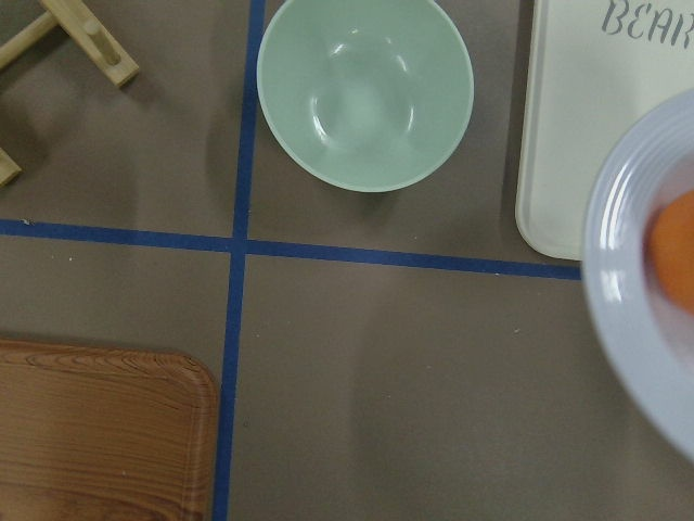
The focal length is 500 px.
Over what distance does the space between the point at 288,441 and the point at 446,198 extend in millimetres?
209

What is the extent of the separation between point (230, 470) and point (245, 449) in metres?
0.02

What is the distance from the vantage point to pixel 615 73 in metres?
0.39

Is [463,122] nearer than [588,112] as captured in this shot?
Yes

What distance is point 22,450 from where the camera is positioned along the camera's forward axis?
12.45 inches

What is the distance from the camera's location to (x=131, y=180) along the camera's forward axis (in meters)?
0.34

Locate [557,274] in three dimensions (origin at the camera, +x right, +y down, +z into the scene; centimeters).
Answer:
(16.2, 0.9, 38.7)

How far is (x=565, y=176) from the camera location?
0.39 metres

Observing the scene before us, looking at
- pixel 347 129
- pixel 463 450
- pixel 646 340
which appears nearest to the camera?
pixel 646 340

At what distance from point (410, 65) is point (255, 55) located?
0.356 feet

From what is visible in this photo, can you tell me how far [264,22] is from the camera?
0.35 metres

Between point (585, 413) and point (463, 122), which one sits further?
point (585, 413)

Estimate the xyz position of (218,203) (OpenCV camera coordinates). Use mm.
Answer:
(-89, -41, 350)

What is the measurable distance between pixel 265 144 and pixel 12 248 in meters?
0.18

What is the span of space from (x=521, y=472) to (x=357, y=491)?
0.12 meters

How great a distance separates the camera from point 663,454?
0.39 m

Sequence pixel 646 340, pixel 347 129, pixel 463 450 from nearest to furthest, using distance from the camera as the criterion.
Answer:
1. pixel 646 340
2. pixel 347 129
3. pixel 463 450

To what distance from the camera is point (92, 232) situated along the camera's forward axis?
337mm

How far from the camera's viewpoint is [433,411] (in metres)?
0.37

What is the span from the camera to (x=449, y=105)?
0.33 metres

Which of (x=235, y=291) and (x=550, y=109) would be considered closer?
(x=235, y=291)

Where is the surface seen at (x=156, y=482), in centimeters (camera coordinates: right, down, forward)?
(-12.4, 14.4, 32.9)

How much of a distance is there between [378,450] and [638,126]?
264 millimetres
